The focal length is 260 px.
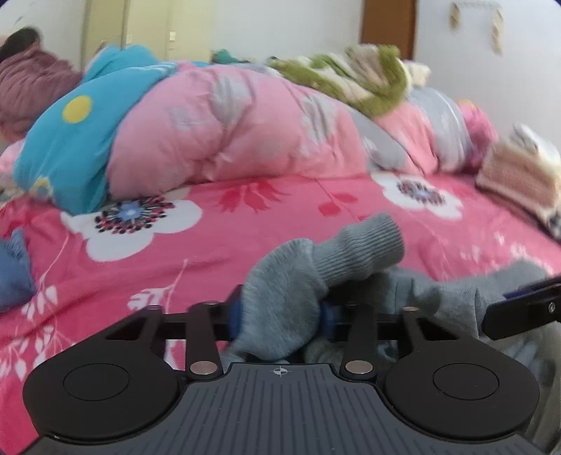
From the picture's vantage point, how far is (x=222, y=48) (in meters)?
1.90

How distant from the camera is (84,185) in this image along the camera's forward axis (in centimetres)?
32.0

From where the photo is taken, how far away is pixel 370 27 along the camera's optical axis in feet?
6.58

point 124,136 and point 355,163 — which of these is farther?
point 355,163

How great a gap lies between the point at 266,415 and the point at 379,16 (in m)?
2.98

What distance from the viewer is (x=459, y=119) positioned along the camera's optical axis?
0.63 metres

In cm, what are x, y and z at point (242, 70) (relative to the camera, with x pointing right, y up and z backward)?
(-8.0, 32.4, -45.9)

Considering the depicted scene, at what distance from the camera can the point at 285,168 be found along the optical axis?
0.51m

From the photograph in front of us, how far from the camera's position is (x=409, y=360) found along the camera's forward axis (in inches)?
2.41

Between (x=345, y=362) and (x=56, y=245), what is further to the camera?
(x=56, y=245)

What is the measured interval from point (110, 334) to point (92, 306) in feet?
0.62

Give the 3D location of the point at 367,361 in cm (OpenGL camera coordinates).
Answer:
(2.4, -3.7, -6.4)

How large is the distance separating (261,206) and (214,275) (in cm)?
18.6

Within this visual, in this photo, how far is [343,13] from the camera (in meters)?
2.02

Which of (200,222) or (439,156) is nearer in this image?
(200,222)

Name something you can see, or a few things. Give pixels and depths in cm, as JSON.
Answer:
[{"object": "bed", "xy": [245, 252], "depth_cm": 31.8}, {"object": "ribbed cuff", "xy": [361, 245], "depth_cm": 11.6}]

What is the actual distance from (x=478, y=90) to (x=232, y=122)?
6.028 feet

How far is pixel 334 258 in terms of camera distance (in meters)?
0.12
